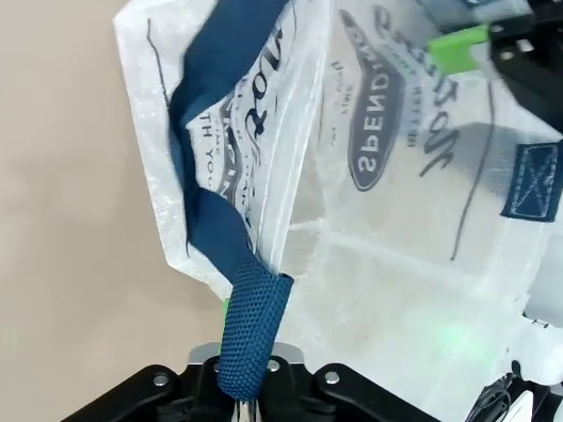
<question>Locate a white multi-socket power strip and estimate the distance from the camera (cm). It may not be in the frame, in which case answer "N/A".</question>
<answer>N/A</answer>
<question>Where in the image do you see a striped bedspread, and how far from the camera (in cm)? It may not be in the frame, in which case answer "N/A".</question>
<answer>N/A</answer>
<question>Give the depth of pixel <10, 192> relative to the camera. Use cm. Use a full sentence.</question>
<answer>Pixel <10, 192> appears at a camera distance of 28.9 centimetres.</answer>
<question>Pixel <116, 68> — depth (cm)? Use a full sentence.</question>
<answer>The estimated depth of pixel <116, 68> from the camera is 31.9 centimetres.</answer>
